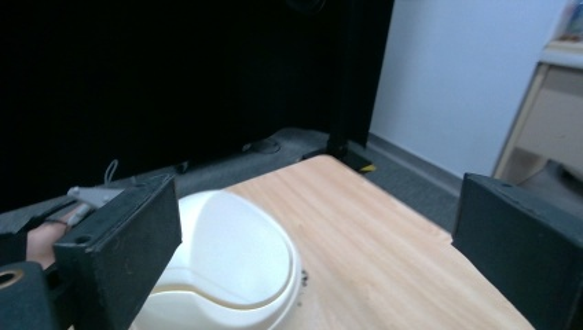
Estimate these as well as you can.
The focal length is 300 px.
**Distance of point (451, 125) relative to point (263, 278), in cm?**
Estimated: 153.0 centimeters.

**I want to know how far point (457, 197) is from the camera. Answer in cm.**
It's roughly 151.0 centimeters from the lens.

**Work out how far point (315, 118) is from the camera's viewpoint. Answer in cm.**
I'd estimate 181.9 centimeters.

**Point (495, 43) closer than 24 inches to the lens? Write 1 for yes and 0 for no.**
0

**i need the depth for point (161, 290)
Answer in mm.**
Roughly 181 millimeters from the viewpoint.

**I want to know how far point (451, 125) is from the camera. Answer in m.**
Roughly 1.478 meters from the viewpoint.

